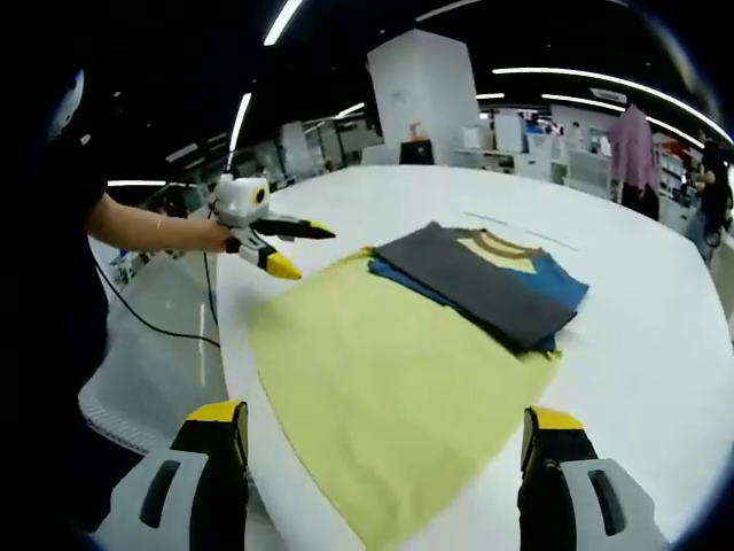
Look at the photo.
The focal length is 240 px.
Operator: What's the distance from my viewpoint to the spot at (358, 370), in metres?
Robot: 0.231 metres
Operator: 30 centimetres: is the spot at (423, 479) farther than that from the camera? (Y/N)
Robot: N
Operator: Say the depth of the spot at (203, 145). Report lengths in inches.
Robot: 134.7 inches
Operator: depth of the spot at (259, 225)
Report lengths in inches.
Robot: 13.1 inches
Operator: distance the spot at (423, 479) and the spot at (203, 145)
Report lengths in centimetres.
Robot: 605.3 centimetres
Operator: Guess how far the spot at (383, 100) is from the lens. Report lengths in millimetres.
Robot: 2562 millimetres
